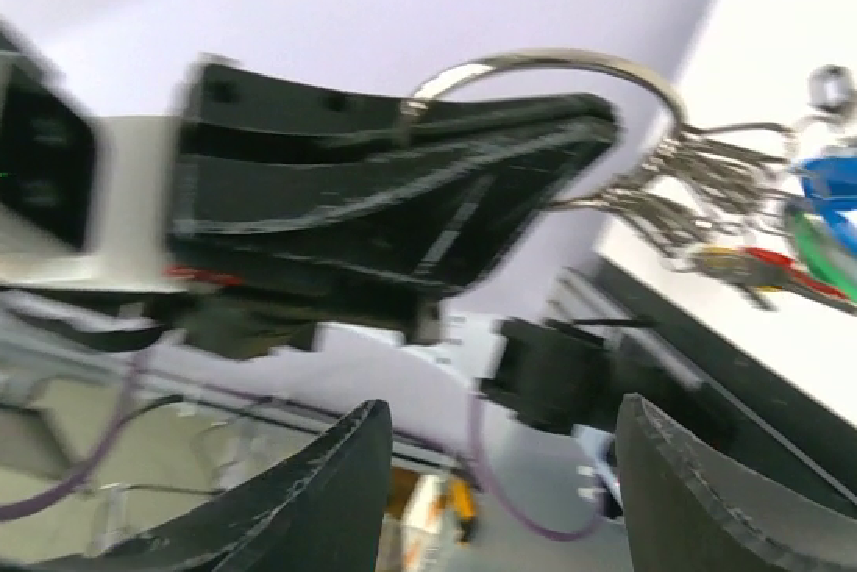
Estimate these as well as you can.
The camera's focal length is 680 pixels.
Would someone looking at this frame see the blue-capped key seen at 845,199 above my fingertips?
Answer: yes
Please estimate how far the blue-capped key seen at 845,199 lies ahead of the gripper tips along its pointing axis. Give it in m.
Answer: 0.084 m
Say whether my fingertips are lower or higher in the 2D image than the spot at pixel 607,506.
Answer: higher
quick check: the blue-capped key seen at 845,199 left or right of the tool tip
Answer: right
